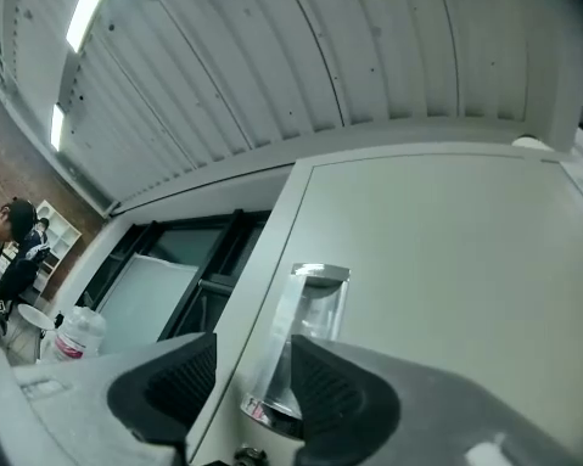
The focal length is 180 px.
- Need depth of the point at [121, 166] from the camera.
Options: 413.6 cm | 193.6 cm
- 193.6 cm
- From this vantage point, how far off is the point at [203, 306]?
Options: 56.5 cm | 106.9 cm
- 106.9 cm
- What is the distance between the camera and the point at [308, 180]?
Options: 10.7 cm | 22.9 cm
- 22.9 cm
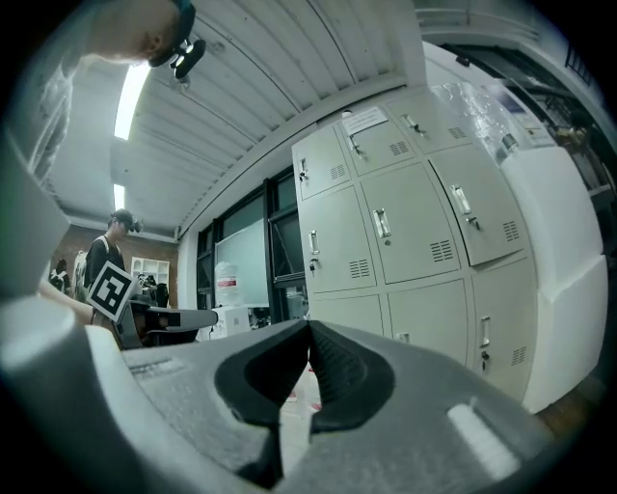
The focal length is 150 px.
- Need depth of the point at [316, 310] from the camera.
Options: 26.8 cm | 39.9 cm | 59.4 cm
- 59.4 cm
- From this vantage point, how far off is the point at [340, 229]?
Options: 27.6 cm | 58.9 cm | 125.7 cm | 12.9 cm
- 58.9 cm
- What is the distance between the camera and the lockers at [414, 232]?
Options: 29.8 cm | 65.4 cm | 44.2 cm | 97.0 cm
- 44.2 cm
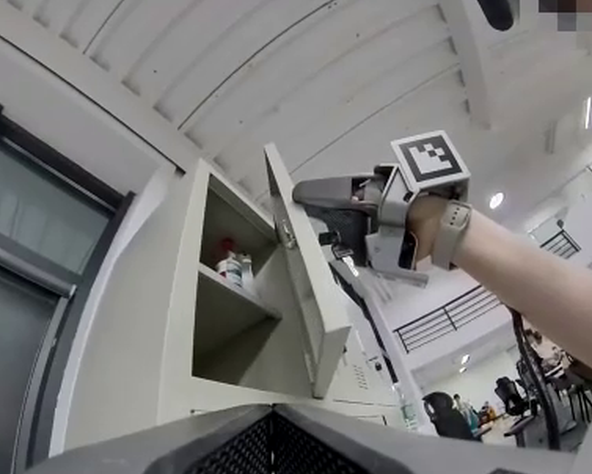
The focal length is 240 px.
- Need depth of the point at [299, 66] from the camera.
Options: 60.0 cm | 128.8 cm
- 128.8 cm
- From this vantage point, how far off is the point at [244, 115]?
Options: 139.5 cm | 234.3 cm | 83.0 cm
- 139.5 cm
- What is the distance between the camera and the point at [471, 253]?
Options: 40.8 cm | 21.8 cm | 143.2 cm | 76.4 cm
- 21.8 cm
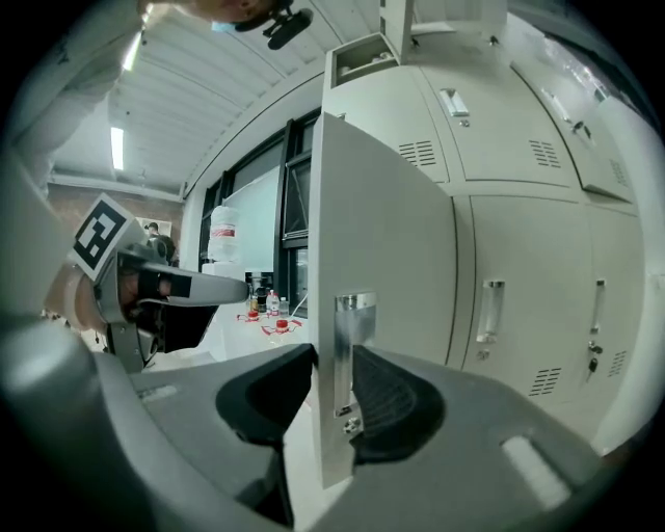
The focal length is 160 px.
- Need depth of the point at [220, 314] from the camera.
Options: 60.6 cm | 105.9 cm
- 105.9 cm
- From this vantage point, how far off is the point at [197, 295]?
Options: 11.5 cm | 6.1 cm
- 11.5 cm
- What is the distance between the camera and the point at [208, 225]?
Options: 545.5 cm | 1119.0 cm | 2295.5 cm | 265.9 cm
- 265.9 cm
